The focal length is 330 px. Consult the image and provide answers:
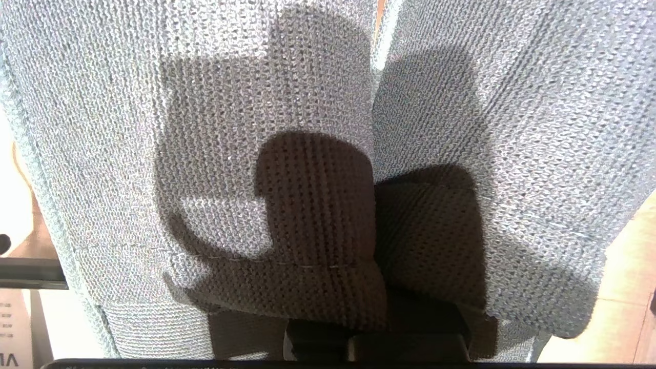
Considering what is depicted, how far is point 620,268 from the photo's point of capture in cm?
53.2

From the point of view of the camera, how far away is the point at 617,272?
0.532m

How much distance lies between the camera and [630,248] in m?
0.527

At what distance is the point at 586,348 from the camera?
0.549 metres
